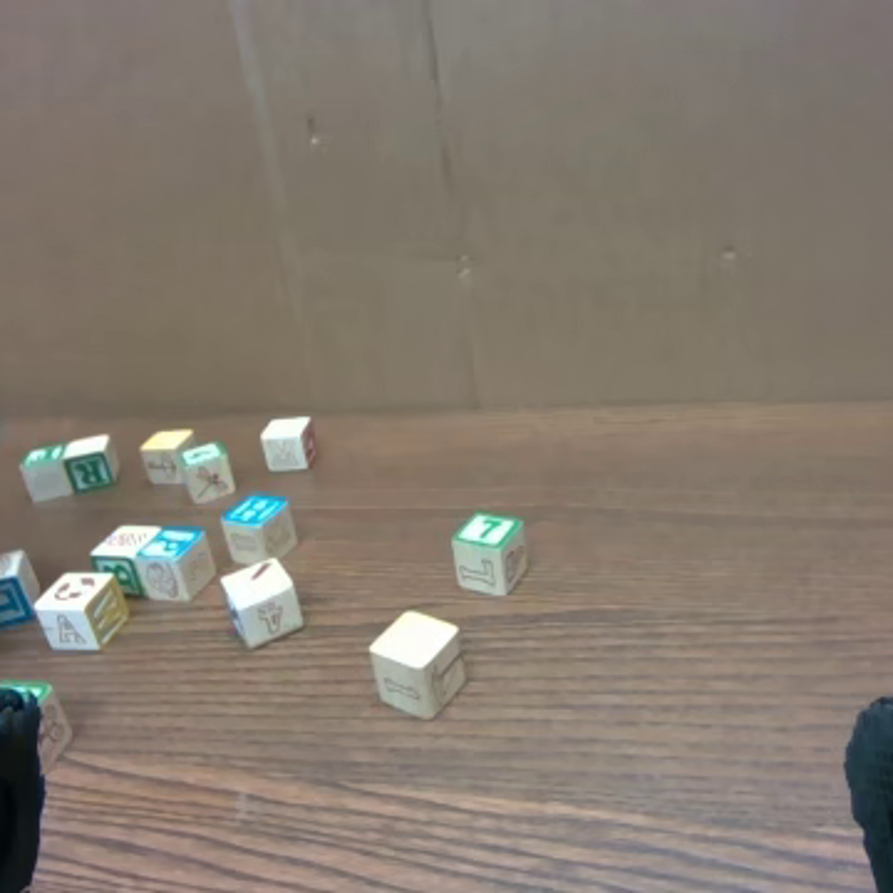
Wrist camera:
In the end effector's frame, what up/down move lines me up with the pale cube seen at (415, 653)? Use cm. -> It's 15.4 centimeters down.
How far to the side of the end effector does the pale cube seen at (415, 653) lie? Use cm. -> Around 2.3 centimeters left.
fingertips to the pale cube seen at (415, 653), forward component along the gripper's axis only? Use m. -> 0.205 meters forward.
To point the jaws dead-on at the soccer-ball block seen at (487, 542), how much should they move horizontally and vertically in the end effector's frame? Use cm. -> Move 0.9 centimeters right and 14.7 centimeters down.
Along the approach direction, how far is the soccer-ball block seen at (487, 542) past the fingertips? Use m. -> Still 0.285 meters.
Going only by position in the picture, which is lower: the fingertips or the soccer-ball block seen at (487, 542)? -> The fingertips are lower in the picture.
